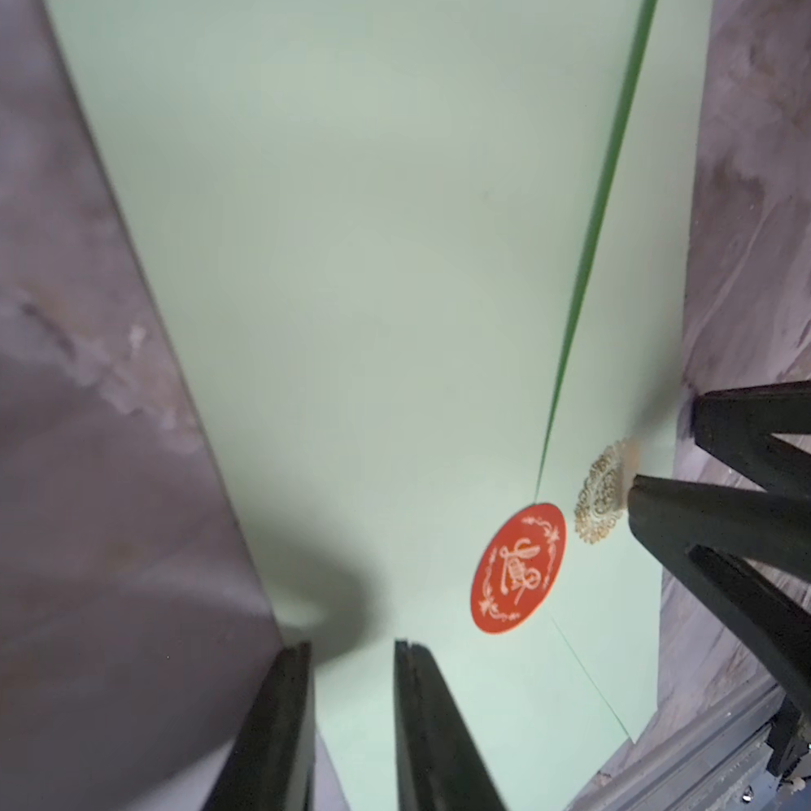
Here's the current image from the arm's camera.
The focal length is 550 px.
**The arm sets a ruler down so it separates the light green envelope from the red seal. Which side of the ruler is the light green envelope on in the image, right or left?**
left

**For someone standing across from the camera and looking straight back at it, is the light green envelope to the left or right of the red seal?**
right

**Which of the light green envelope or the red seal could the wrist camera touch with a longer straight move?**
the red seal

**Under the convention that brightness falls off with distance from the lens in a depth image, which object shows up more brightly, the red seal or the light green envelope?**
the light green envelope

